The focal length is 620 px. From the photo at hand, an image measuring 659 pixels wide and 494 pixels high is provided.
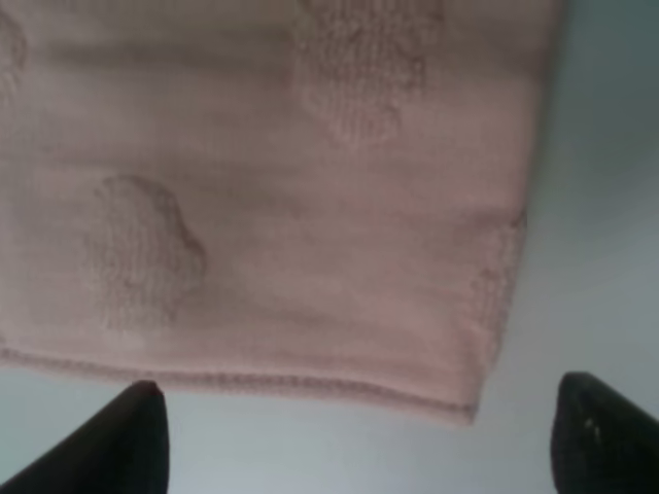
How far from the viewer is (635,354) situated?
5.81 inches

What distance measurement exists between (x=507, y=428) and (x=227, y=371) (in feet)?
0.24

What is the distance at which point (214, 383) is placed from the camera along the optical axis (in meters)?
0.16

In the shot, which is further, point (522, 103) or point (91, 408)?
point (91, 408)

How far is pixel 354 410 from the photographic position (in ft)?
0.53

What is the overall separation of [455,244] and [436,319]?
0.02 metres

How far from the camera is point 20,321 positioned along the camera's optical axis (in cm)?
16.0

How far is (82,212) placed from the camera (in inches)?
5.88

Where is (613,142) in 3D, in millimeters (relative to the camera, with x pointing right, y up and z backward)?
(60, 21, -133)

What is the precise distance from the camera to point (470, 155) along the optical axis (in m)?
0.14

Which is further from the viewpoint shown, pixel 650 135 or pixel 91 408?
pixel 91 408

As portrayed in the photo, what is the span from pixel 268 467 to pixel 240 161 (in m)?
0.08

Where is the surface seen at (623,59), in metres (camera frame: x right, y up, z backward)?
(0.059, 0.037, -0.128)

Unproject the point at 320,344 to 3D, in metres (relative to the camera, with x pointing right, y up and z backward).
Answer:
(-0.002, -0.025, -0.155)

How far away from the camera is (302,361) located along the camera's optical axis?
15.6 centimetres

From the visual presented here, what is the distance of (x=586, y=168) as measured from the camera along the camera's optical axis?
0.442ft

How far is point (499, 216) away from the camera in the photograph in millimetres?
141

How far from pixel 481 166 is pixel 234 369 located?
78 millimetres

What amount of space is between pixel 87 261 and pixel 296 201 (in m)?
0.05

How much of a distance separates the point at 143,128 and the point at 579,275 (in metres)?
0.10
